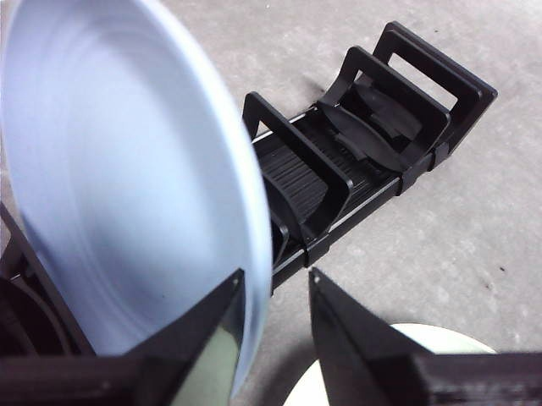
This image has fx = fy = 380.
**how far ahead along the gripper direction is the pale blue plate at (111, 168)
Use millimeters.**
about 76 millimeters

**The gripper should point straight at the pale blue plate at (111, 168). How far must it move in each in-plane direction? Use millimeters.**
left 85 millimeters, then up 19 millimeters

**Can you tell me the distance from the gripper's fingers to the black plate rack at (382, 111)? Use millimeters.**
about 269 millimeters

**Up or down, in the image from the gripper's camera, to point the fingers at the pale green plate at (432, 334)?**
down

